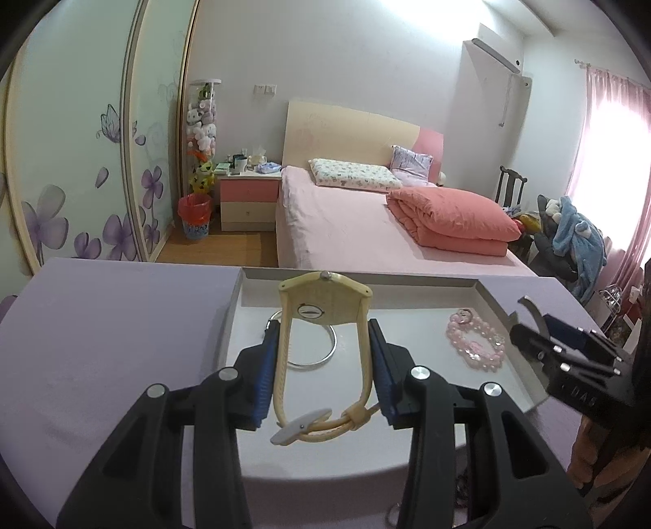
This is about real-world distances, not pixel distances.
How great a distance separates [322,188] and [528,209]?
7.619 ft

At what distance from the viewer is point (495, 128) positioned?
6.620 feet

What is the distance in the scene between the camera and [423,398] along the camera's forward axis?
0.063m

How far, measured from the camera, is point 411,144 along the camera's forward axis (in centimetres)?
198.1

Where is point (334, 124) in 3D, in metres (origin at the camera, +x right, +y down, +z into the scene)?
(0.079, -1.144, 1.799)

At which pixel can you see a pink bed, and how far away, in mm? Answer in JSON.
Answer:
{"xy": [366, 220], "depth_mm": 1304}

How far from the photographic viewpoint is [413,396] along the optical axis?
2.65 inches

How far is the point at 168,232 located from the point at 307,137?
1329 mm

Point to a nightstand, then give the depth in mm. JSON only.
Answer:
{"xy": [248, 195], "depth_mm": 1724}

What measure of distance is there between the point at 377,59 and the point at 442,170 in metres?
1.281

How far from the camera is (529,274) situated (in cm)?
113.3

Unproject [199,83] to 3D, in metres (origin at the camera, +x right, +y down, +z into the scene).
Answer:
(-0.943, -1.374, 1.332)

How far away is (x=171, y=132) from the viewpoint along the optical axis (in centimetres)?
143.6

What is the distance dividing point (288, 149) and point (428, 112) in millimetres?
1352

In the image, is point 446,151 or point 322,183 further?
point 446,151

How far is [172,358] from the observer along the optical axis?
0.618 ft

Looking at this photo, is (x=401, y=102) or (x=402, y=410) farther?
(x=401, y=102)

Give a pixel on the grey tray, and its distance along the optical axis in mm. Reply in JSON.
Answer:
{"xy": [444, 282], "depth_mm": 314}

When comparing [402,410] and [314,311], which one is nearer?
[402,410]

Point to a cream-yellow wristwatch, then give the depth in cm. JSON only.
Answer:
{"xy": [324, 309], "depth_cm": 12.8}

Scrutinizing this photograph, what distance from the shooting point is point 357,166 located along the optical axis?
1883 millimetres
